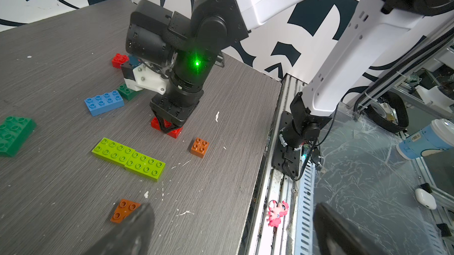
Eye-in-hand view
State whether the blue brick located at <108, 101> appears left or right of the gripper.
Left
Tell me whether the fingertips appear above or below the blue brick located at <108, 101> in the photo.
Below
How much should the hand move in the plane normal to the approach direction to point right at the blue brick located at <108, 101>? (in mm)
269 mm left; 48 mm down
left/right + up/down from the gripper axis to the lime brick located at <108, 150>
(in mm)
228 mm left; 104 mm down
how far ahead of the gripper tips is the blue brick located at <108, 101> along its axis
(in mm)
282 mm
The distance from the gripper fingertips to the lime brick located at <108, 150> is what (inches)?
12.4 in
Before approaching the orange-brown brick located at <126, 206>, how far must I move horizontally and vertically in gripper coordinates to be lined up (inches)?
6.7 in left; 6.2 in down
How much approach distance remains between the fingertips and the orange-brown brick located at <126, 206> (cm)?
12.3 cm
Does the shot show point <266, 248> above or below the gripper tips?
Below
